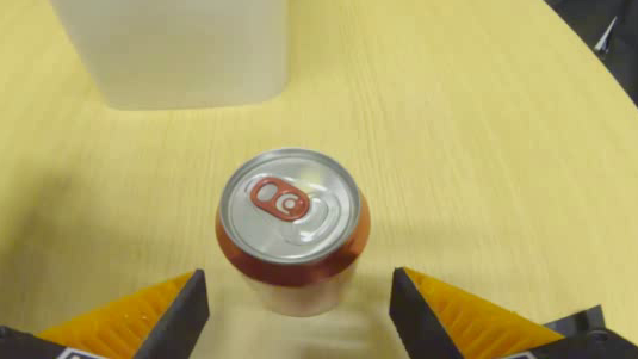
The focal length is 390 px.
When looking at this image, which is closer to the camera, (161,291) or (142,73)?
(161,291)

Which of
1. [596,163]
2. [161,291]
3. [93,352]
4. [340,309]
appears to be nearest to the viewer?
[93,352]

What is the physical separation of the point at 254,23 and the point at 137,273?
0.21 m

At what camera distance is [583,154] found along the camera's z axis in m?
0.28

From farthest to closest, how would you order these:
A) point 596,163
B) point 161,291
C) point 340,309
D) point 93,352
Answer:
1. point 596,163
2. point 340,309
3. point 161,291
4. point 93,352

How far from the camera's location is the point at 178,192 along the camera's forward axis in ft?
0.87

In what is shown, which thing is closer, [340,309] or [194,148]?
[340,309]

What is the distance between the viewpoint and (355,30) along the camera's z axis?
370mm

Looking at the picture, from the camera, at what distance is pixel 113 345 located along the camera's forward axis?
0.09 m

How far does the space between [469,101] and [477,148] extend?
0.06 meters

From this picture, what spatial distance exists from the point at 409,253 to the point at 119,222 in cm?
20.1

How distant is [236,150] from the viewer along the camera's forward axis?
0.29m

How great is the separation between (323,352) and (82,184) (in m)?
0.23

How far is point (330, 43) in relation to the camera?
35.7 centimetres

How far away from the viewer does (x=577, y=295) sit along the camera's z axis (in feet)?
0.69

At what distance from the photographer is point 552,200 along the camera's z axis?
254 millimetres

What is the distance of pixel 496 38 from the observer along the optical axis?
0.36 m

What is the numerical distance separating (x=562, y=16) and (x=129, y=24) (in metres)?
0.82

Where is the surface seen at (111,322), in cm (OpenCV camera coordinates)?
(-6.6, 5.7, 10.4)

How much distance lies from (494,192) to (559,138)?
0.321 feet

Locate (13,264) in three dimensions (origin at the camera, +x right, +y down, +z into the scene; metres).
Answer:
(-0.232, 0.090, 0.218)

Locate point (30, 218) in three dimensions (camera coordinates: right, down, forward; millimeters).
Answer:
(-230, 49, 242)

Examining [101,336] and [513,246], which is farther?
[513,246]
